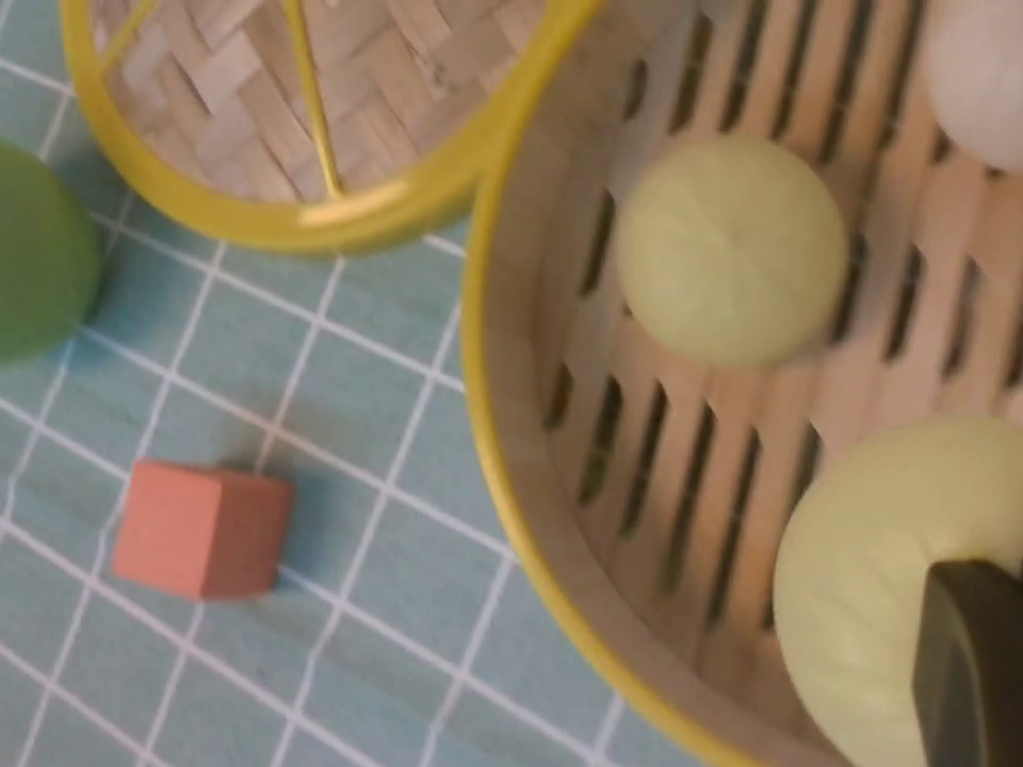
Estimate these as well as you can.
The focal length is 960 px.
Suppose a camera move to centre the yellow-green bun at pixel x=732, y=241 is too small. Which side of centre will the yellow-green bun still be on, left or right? Right
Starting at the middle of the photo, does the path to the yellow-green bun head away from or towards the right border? Towards
